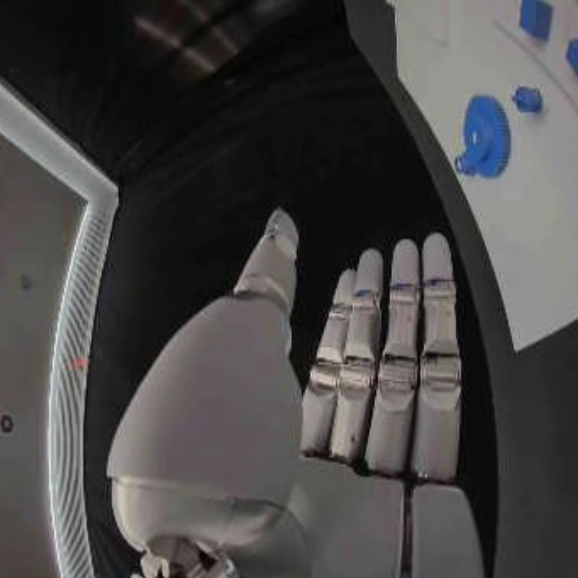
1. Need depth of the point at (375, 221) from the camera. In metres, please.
0.674 metres
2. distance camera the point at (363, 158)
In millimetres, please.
757 millimetres
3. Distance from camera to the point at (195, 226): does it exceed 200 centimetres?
no
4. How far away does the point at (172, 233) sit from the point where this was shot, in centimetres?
105.6 centimetres
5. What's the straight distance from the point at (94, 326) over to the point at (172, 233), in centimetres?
79.2 centimetres
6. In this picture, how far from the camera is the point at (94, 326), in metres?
1.166 metres
